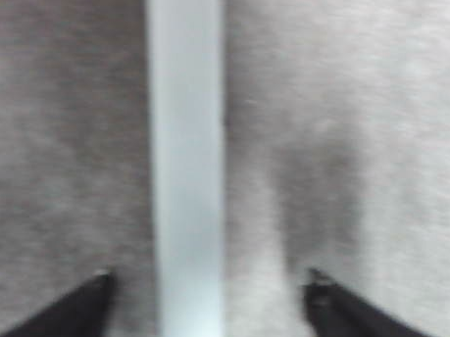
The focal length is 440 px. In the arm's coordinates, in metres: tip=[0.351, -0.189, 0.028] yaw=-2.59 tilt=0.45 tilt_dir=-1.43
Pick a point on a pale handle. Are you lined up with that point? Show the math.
Pale handle: at (187, 195)
Where the gripper would land: (209, 298)
Offset right in the picture ≈ -0.006 m
Offset up in the picture ≈ 0.030 m
Picture right, in the arm's axes = (cos(yaw), sin(yaw)) = (cos(-2.59), sin(-2.59)) = (-0.852, -0.524)
Picture up, in the arm's axes = (-sin(yaw), cos(yaw)) = (0.524, -0.852)
Move = offset right × picture right + offset up × picture up = -0.006 × (-0.852, -0.524) + 0.030 × (0.524, -0.852) = (0.021, -0.022) m
Goal = tip + move = (0.351, -0.189) + (0.021, -0.022) = (0.372, -0.211) m
Distance to move = √(0.021² + (-0.022)²) = 0.030 m
Lined up (within 0.02 m)? 0.030 ≥ 0.02, so no
